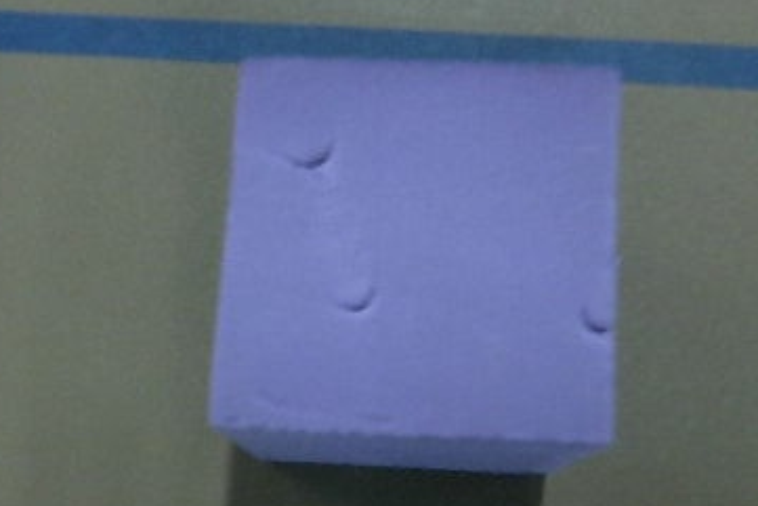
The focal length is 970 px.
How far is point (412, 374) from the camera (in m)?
0.147
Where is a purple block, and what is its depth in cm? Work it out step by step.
Position in the image: (418, 269)
Edges: (225, 260), (615, 270)
Size in the image = √((615 - 225)² + (270 - 260)²) = 390 px
True size ≈ 6.0 cm
Distance from the camera = focal length × true size / size in the image = 970 × 6.0 / 390 = 14.9 cm
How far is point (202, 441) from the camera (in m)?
0.208
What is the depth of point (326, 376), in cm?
14.8
